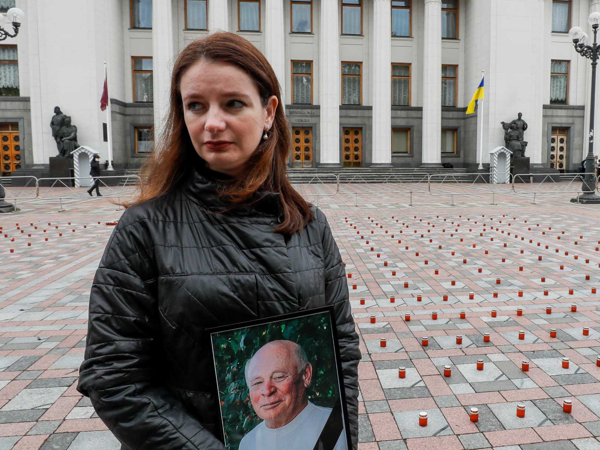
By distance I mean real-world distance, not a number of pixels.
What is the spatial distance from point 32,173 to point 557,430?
3046 centimetres

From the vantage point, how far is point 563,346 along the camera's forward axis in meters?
4.72

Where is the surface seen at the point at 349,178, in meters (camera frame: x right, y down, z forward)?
(3.11, -2.89, 29.90)

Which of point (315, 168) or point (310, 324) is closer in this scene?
point (310, 324)

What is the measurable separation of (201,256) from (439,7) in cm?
3429

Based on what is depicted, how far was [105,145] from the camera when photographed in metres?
29.0

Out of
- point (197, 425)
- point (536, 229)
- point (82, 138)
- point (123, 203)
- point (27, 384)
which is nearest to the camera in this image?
point (197, 425)

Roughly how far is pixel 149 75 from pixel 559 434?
1311 inches

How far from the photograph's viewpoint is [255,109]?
4.95ft

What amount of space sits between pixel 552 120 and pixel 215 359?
36337mm

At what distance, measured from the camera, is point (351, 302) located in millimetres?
6576

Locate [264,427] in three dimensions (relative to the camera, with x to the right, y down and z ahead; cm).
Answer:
(-9, 53, 132)

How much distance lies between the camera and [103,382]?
1255 mm

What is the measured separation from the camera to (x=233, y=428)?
129 centimetres

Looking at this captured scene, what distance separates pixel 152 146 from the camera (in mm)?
1607

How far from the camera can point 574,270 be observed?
302 inches

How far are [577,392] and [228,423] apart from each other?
3.60 metres

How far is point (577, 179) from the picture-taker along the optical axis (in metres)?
30.6

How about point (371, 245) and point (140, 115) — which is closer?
point (371, 245)

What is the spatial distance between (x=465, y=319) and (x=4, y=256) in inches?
318

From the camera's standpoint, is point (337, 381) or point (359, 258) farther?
point (359, 258)

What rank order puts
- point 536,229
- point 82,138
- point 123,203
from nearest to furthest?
point 123,203
point 536,229
point 82,138

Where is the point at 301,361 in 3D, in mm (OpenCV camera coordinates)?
(6, 371, 1357)
